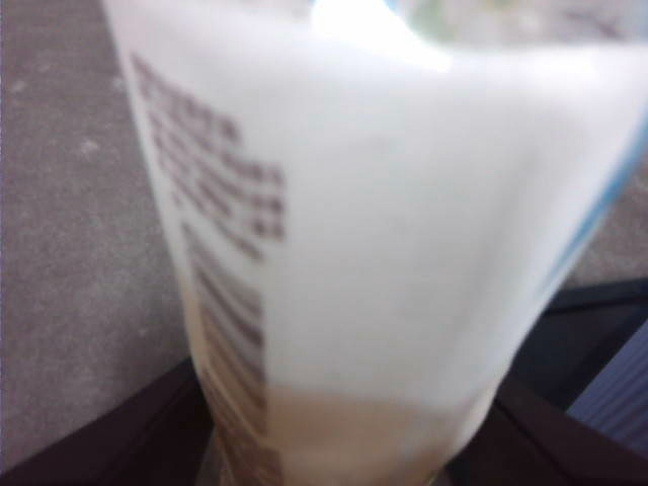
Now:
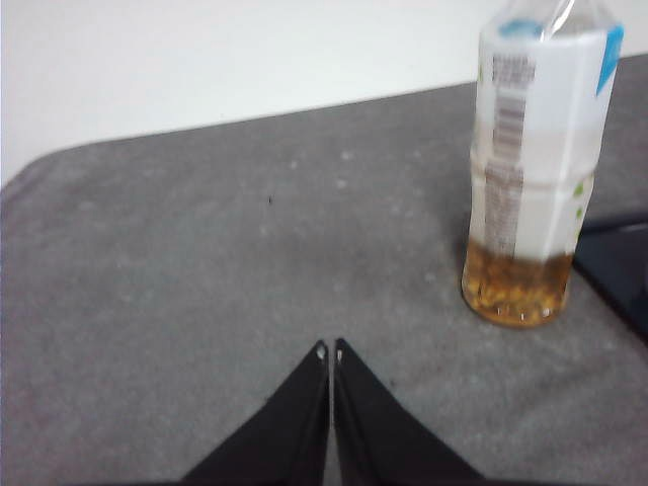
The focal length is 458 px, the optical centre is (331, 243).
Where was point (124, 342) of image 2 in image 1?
out of view
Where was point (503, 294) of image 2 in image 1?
out of view
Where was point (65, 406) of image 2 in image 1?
out of view
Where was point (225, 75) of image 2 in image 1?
out of view
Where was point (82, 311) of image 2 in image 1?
out of view
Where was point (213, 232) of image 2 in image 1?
out of view
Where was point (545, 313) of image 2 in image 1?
out of view
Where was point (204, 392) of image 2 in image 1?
out of view
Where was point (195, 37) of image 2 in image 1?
out of view
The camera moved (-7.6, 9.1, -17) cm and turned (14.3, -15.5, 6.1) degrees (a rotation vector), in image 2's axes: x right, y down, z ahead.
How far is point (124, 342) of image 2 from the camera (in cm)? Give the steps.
Match in image 1: out of view, so can't triangulate
Depth by eye ≈ 32.2 cm
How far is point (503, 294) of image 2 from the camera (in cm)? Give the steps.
Match in image 1: out of view, so can't triangulate
Depth by eye ≈ 27.2 cm
